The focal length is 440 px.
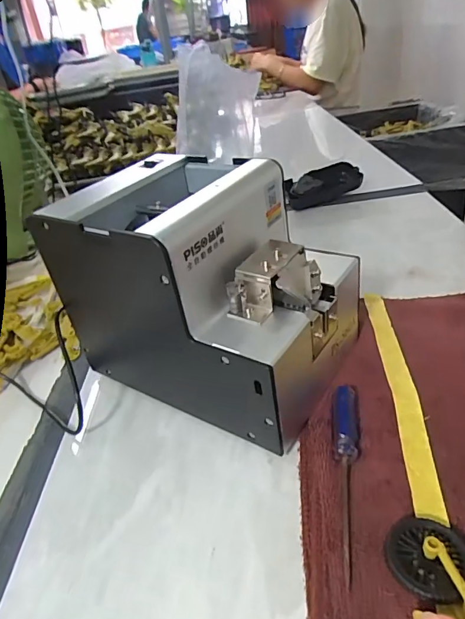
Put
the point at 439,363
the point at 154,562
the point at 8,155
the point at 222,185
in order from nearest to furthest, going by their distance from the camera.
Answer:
the point at 154,562, the point at 222,185, the point at 439,363, the point at 8,155

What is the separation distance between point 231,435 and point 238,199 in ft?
0.503

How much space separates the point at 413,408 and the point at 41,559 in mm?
236

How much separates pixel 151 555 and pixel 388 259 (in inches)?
13.85

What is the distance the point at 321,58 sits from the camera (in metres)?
1.347

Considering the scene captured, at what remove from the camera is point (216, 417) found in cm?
29.9

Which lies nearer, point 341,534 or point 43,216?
point 341,534

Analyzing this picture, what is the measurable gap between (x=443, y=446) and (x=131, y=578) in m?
0.188

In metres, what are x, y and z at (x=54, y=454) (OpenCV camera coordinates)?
(-0.124, 0.101, 0.304)

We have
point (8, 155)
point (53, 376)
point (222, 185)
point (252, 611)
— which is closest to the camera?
point (252, 611)

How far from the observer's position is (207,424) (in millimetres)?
299

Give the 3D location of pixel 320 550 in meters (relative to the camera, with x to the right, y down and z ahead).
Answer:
(0.044, 0.121, 0.220)

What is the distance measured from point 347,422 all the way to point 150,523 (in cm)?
13.0

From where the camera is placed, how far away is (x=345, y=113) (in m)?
1.557

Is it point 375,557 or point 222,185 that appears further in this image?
point 222,185

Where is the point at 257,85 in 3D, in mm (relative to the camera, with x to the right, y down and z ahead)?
(80, -719, 1400)

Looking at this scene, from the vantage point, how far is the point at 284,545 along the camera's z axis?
233 millimetres

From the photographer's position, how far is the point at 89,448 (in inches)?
11.88

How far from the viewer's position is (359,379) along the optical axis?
12.16 inches

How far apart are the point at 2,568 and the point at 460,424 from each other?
278mm

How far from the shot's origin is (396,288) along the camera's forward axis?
417mm

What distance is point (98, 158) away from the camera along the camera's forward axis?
841 mm

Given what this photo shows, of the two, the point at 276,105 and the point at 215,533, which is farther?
the point at 276,105
